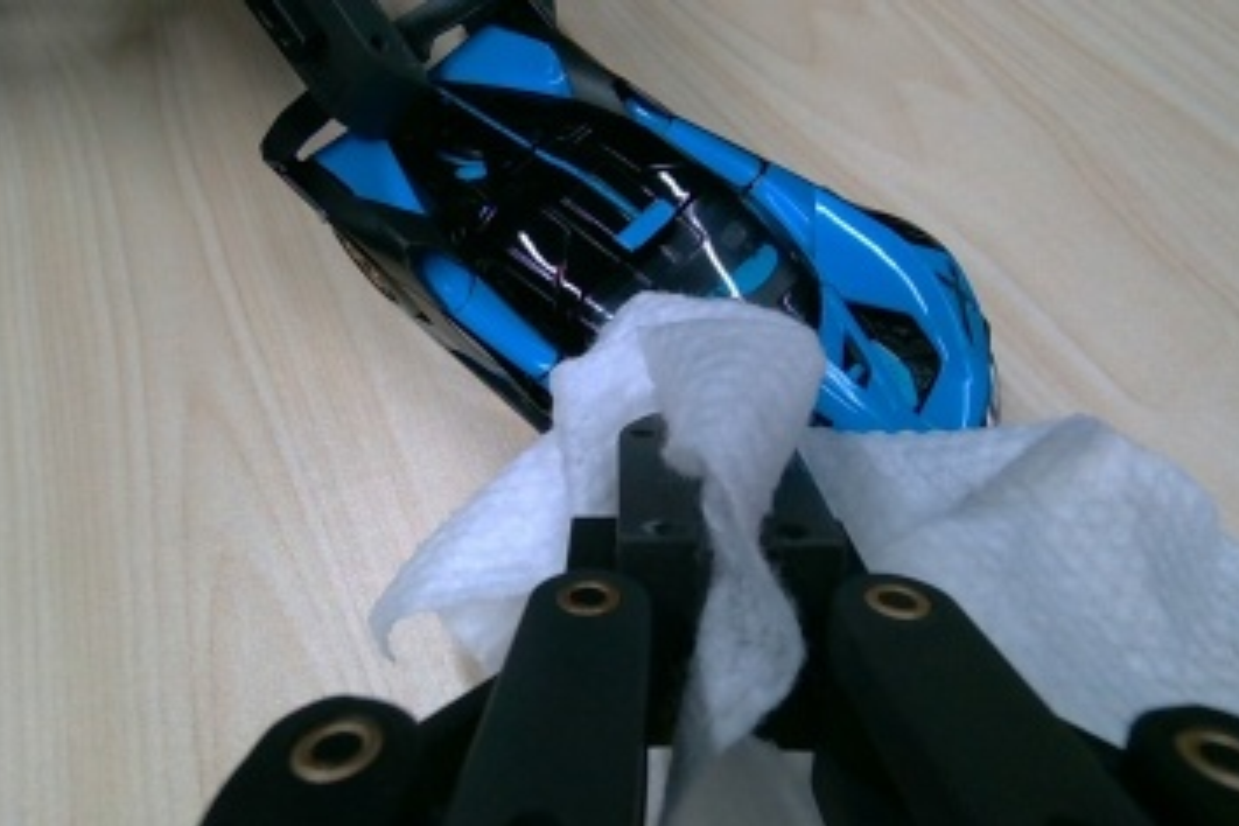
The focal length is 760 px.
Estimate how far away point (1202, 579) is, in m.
0.09
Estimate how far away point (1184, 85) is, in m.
0.17
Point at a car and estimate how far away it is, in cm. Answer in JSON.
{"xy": [526, 201], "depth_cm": 14.3}
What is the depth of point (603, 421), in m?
0.09
